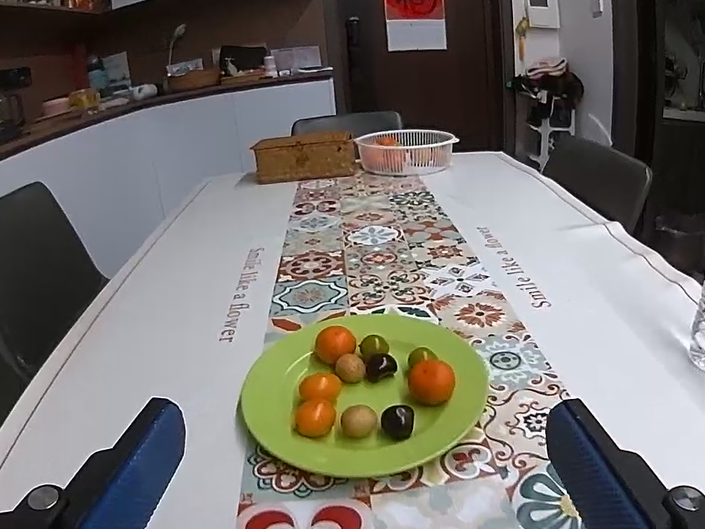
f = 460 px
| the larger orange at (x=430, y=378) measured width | 4.0 centimetres |
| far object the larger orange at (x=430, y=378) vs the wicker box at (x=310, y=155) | The wicker box |
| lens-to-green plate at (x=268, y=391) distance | 40.4 centimetres |
